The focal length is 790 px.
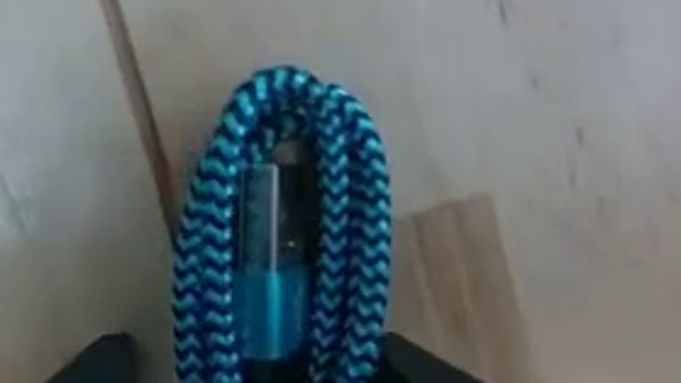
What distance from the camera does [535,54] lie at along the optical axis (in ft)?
0.323

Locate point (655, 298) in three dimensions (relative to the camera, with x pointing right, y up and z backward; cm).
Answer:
(3.7, -1.3, -10.3)

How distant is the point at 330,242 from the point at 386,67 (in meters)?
0.023

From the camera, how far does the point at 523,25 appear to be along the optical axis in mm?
98

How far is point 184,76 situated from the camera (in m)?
0.090

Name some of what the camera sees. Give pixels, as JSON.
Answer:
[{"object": "blue cable", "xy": [269, 332]}]

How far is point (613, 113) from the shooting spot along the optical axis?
10.1 cm

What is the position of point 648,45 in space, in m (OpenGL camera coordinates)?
(0.035, 0.017, -0.101)

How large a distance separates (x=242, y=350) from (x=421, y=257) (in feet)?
0.082

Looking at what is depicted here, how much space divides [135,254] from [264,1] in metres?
0.033

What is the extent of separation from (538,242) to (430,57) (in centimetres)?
2.5

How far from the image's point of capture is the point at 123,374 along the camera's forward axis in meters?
0.086

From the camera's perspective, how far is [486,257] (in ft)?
0.324

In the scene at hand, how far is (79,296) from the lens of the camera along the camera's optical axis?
0.292ft

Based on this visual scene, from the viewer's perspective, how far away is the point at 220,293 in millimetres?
83
